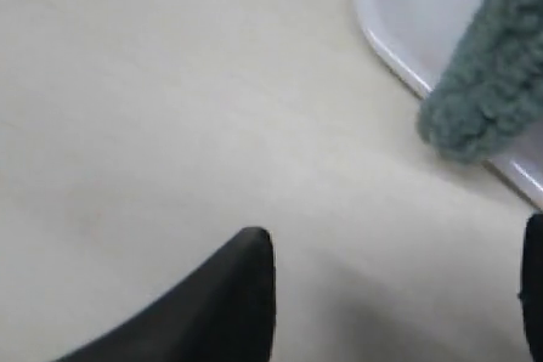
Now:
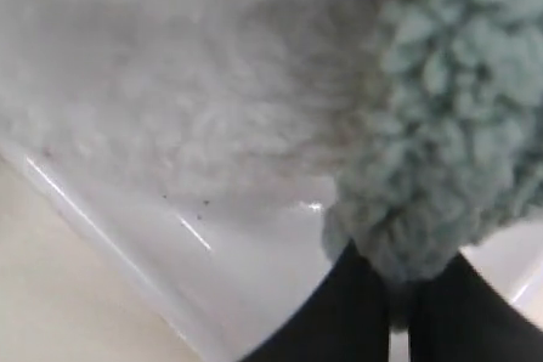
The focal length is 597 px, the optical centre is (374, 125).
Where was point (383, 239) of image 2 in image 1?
moved
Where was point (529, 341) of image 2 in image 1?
on the gripper
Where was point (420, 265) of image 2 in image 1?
moved
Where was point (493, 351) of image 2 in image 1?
on the gripper
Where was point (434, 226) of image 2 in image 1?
moved
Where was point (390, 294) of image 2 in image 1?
on the gripper
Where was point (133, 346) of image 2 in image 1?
out of view
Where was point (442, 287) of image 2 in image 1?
on the gripper
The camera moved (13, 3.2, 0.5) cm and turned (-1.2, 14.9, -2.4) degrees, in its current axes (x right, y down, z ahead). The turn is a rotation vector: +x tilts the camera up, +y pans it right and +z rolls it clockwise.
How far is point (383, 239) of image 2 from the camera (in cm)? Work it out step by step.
In image 1: it moved, so can't triangulate
Depth by eye ≈ 8.9 cm
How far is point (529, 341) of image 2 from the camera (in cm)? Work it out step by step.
In image 1: it moves with the camera, so can't triangulate
Depth by eye ≈ 7.2 cm
